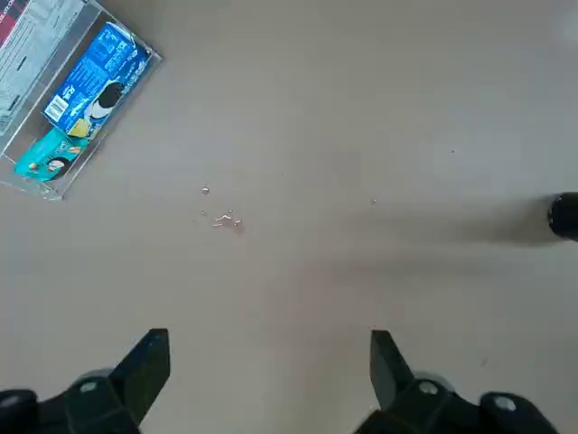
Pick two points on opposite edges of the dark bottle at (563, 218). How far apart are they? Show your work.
Physical size ~ 7.5 cm
Endpoints: (563, 193), (563, 237)
Size in the image = 237 - 193 = 44 px
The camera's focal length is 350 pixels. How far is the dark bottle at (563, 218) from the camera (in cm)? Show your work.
Depth = focal length * physical size / size in the image = 350 * 7.5 / 44 = 59.7 cm
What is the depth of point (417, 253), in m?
0.631
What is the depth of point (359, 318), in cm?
64.7
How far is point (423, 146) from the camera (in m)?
0.609
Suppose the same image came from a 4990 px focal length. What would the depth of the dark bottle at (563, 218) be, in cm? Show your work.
Depth = focal length * physical size / size in the image = 4990 * 7.5 / 44 = 850.6 cm
